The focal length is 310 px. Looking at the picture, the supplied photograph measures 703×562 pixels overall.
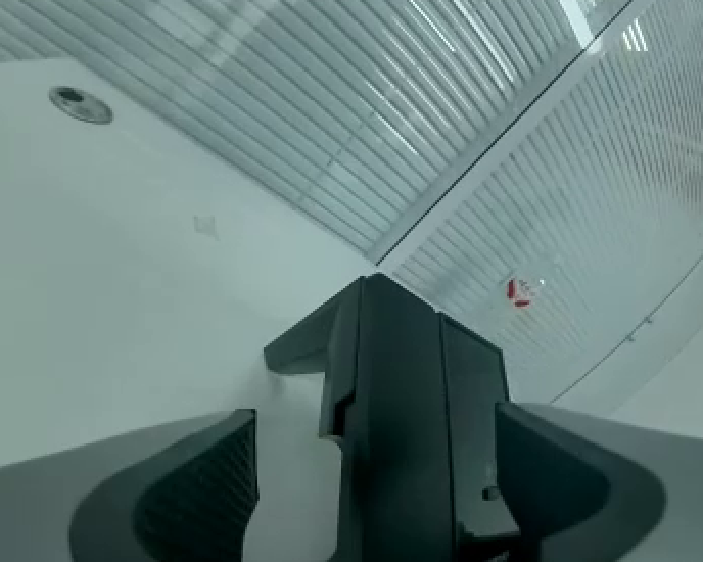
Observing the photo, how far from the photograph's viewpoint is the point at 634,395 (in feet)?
4.856

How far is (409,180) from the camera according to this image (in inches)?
18.82

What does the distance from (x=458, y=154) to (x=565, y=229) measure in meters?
0.351

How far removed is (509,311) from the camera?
0.496 m

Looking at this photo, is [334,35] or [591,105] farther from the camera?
[591,105]

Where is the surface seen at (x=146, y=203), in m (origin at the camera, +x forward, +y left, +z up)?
(0.218, 0.163, 0.059)

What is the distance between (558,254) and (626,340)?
30.65 inches

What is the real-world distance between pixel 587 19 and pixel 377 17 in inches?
14.96

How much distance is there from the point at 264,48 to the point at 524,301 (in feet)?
1.808

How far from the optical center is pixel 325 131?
41.0cm

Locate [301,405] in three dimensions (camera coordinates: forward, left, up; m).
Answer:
(0.199, 0.034, -0.083)

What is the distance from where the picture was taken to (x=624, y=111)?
44.1 cm

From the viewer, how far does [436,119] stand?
42.3 centimetres

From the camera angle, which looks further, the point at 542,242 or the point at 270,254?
the point at 542,242

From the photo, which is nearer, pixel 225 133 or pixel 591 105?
pixel 225 133

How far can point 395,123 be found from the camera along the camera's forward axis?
41.8 centimetres

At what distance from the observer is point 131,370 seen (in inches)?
5.38
